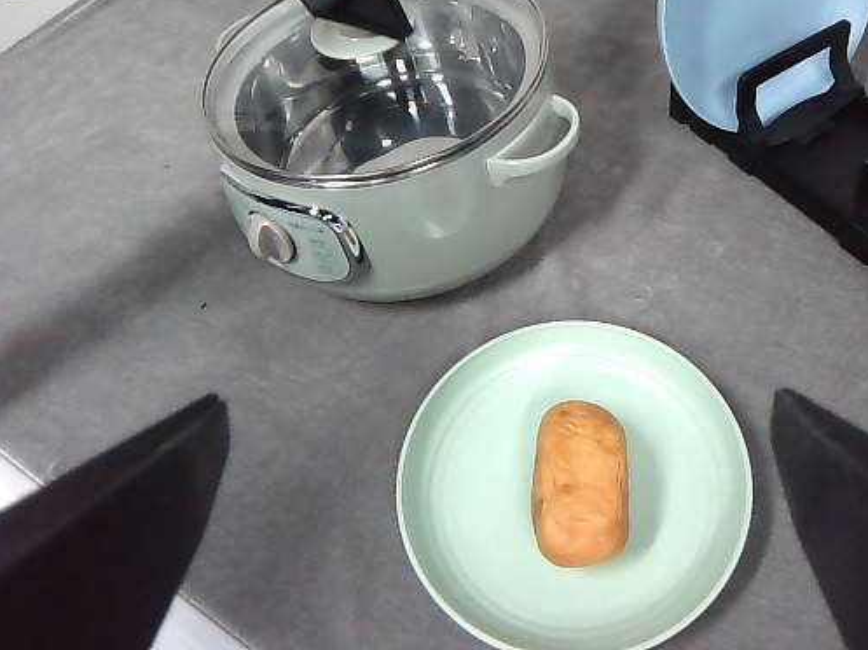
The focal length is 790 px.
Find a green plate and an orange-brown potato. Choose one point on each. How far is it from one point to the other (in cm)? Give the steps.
Green plate: at (463, 476), depth ~ 47.2 cm
Orange-brown potato: at (580, 476), depth ~ 41.5 cm
Offset in the image plane ~ 6.7 cm
Depth offset = 47.2 - 41.5 = 5.7 cm
Straight-line distance = sqrt(offset in the image plane**2 + depth offset**2) = sqrt(6.7**2 + 5.7**2) = 8.8 cm
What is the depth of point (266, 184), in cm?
48.6
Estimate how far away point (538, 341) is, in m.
0.52
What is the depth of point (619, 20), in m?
0.77
